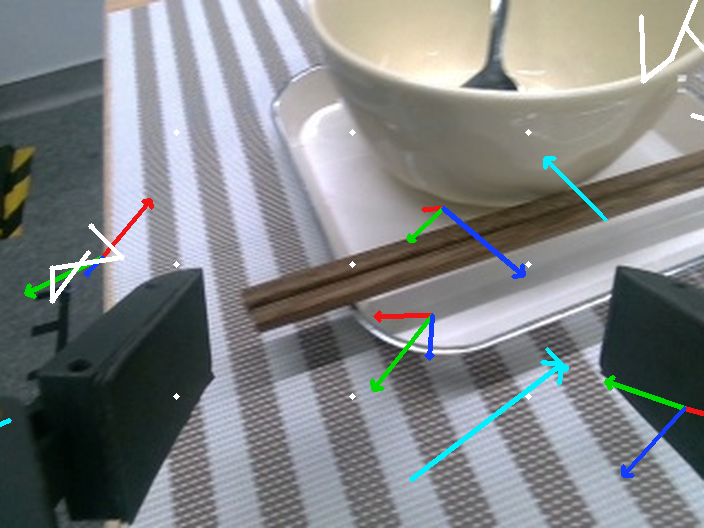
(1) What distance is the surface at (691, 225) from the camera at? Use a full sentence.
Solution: The photo places the surface at (691, 225) at a depth of 6.4 inches.
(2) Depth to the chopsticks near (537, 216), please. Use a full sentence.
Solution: As far as I can tell, the chopsticks near (537, 216) are 5.8 inches from the camera.
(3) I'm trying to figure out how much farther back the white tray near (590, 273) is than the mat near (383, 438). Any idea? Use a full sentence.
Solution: Compared with the mat near (383, 438), the white tray near (590, 273) is farther from the lens by 0.9 inches.
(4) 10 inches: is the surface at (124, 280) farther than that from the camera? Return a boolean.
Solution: false
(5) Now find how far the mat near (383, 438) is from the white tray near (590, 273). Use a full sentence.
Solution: The vector from the white tray near (590, 273) to the mat near (383, 438) has a length of 3.4 inches.
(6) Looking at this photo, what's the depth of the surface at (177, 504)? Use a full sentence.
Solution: In this image, the depth of the surface at (177, 504) is roughly 5.0 inches.
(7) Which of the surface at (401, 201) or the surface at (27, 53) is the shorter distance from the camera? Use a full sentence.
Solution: Checking the surface at (401, 201) against the surface at (27, 53), the one with less depth is the surface at (401, 201).
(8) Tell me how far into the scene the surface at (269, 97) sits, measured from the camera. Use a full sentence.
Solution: The distance between the camera and the surface at (269, 97) comes out to 9.2 inches.
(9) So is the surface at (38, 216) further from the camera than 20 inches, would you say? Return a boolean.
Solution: true
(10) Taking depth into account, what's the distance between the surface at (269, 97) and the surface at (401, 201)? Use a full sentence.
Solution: The surface at (269, 97) and the surface at (401, 201) are 3.8 inches apart.
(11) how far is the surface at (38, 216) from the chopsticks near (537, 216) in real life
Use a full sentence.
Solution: The direct distance between the chopsticks near (537, 216) and the surface at (38, 216) works out to 46.1 inches.
